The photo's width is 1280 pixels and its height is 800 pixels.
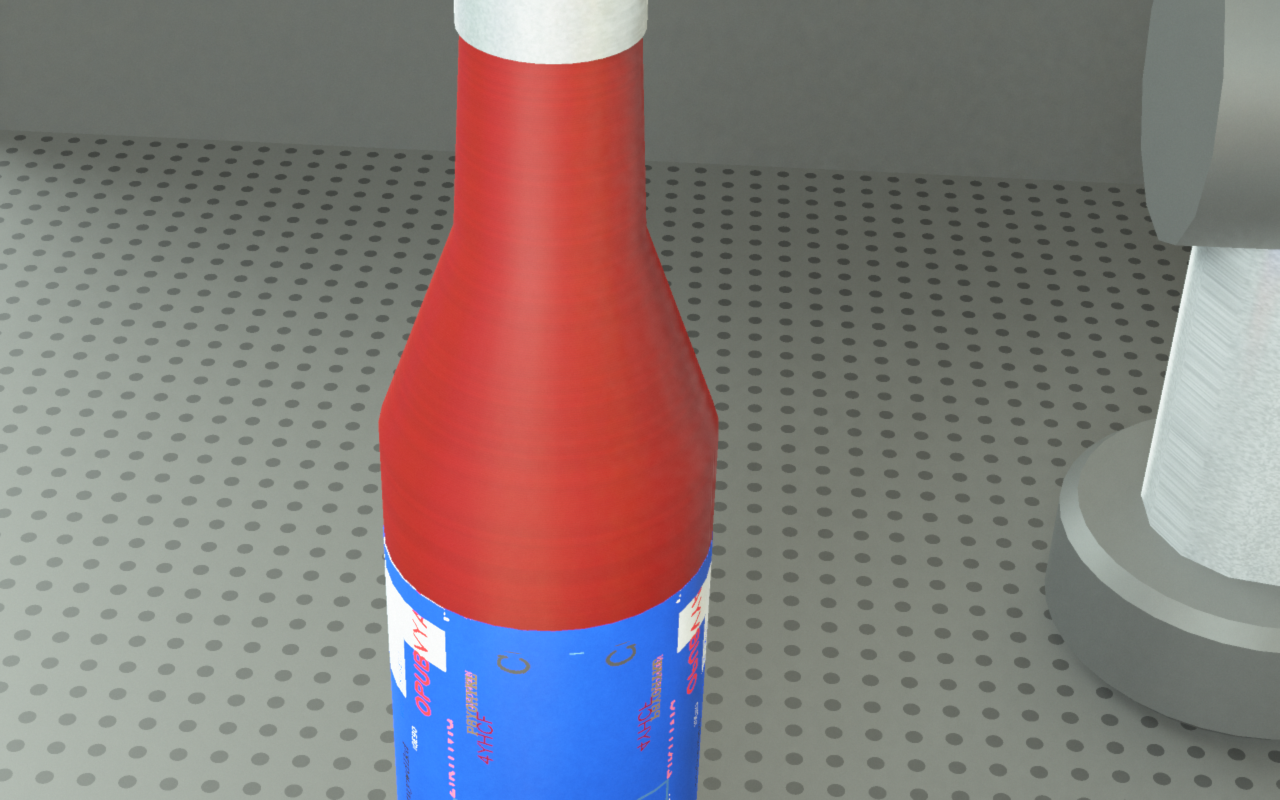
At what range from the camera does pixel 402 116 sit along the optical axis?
0.734 meters

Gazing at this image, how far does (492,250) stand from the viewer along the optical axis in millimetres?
333

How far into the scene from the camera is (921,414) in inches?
24.21

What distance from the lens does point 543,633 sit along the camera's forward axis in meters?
0.357

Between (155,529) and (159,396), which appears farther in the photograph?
(159,396)

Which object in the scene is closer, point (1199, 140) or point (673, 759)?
point (673, 759)

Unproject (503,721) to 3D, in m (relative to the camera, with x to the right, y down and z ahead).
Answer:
(-0.024, 0.057, 0.370)

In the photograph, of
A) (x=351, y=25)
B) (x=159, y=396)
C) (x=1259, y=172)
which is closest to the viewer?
(x=1259, y=172)

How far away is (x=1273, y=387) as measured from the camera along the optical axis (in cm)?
47.0

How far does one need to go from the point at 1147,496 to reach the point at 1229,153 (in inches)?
4.78

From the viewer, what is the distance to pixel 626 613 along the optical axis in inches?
14.15

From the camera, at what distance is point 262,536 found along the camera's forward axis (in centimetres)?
55.9

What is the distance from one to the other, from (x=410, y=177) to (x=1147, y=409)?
26.5 cm

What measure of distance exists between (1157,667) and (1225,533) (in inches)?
1.42

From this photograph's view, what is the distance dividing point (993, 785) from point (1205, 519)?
8.1cm

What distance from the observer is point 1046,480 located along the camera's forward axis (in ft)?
1.935

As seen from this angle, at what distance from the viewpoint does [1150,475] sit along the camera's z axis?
518 mm

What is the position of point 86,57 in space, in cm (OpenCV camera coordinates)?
(-19.3, -11.9, 72.7)

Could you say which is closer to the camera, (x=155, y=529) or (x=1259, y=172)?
(x=1259, y=172)

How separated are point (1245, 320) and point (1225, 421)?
2.7 cm

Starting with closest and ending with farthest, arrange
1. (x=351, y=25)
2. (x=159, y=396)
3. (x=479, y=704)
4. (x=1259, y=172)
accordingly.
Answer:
(x=479, y=704) < (x=1259, y=172) < (x=159, y=396) < (x=351, y=25)

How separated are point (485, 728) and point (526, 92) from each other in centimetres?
11.9

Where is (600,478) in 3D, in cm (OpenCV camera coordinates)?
(-0.7, 1.3, 34.3)
